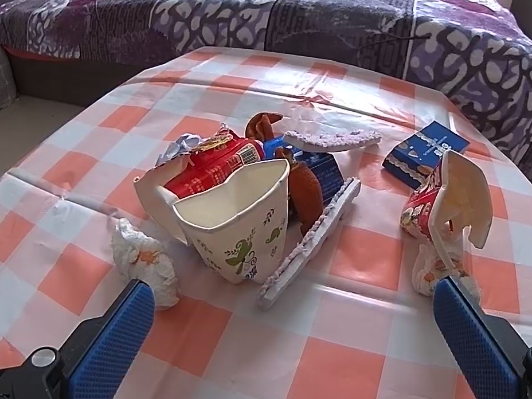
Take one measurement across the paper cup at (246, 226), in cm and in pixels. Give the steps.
True size ≈ 6.8 cm
Endpoints: (199, 252), (287, 205)
Size in the image = √((287 - 199)² + (252 - 205)²) = 100 px
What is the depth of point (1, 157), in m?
0.777
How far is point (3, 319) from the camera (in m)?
0.206
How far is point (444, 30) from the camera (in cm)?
52.8
